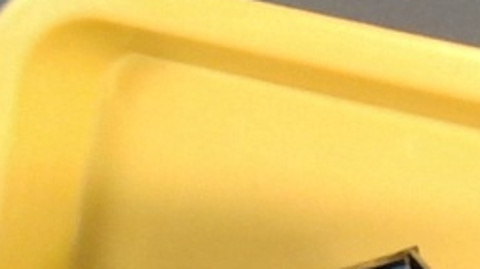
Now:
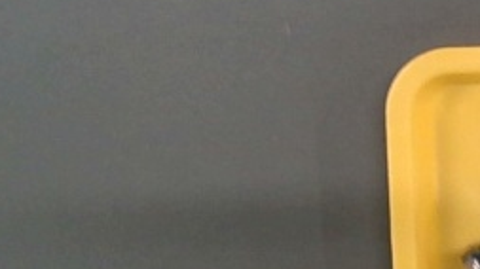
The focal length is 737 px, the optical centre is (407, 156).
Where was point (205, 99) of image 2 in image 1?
out of view
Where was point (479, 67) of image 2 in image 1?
[159, 19]
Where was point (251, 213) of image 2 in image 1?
out of view
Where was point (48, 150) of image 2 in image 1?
out of view
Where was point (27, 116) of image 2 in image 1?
out of view
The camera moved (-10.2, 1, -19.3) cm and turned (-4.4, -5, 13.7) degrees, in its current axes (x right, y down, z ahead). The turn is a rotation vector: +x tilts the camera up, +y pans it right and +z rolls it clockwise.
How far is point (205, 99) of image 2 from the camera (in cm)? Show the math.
Match in image 1: out of view, so can't triangulate
Estimated depth: about 47.1 cm
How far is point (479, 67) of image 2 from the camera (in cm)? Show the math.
Match in image 1: (159, 19)
Lens distortion: small
Without the rotation = (159, 19) rotated by (4.4, 5, -13.7) degrees = (194, 19)
Parallax in x = 194 - 479 = -285 px
Pixels from centre = 194 - 407 = -213 px
Depth = (focal length * move right - pixels from centre * move ahead) / parallax = (737 * (-10.2) - (-213) * (-19.3)) / (-285) = (-7517.4 - 4110.9) / (-285) = -11628.3 / (-285) = 40.8 cm
